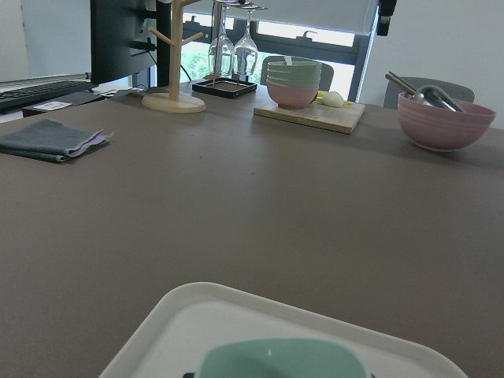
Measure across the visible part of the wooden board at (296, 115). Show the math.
Physical span ≈ 26.1 cm
Opposite edges: (254, 113), (359, 118)
Span in pixels = √((359 − 254)² + (118 − 113)²) = 105 px
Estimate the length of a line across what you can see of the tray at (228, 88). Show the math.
Physical span ≈ 16.9 cm
Opposite edges: (195, 83), (251, 92)
Span in pixels = √((251 − 195)² + (92 − 83)²) = 57 px
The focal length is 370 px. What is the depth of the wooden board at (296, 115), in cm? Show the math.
Distance from the camera = focal length × physical span / span in pixels = 370 × 26.1 / 105 = 92.0 cm
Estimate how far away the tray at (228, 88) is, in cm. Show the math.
Distance from the camera = focal length × physical span / span in pixels = 370 × 16.9 / 57 = 109.7 cm
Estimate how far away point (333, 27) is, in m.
2.136
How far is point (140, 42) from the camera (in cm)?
101.5
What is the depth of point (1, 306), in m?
0.263
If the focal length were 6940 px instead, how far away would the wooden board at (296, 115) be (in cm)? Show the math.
Distance from the camera = focal length × physical span / span in pixels = 6940 × 26.1 / 105 = 1725.1 cm
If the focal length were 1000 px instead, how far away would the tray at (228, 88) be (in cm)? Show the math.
Distance from the camera = focal length × physical span / span in pixels = 1000 × 16.9 / 57 = 296.5 cm
